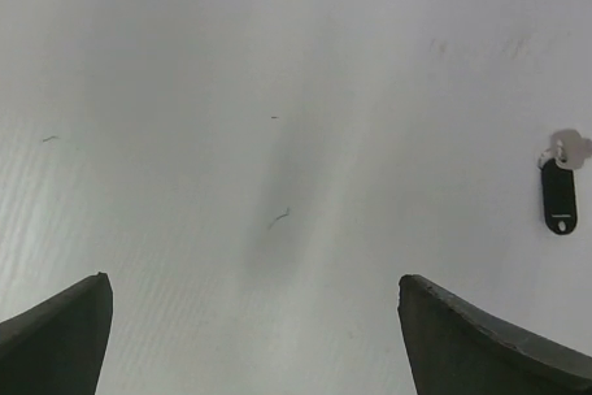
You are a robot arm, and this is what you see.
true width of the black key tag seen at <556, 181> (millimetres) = 21
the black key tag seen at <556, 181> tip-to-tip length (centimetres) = 4.5
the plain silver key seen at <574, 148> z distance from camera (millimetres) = 314
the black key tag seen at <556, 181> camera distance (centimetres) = 31.2
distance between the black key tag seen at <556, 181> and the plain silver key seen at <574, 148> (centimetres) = 2.5
